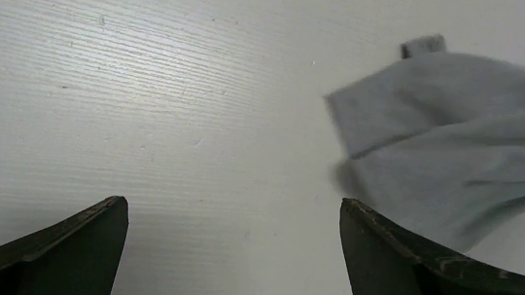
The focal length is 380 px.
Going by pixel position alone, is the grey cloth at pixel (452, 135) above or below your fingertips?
Above
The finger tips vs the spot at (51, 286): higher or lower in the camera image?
Higher
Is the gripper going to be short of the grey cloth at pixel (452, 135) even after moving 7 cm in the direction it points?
Yep
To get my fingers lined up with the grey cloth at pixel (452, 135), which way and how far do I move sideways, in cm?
right by 20.5
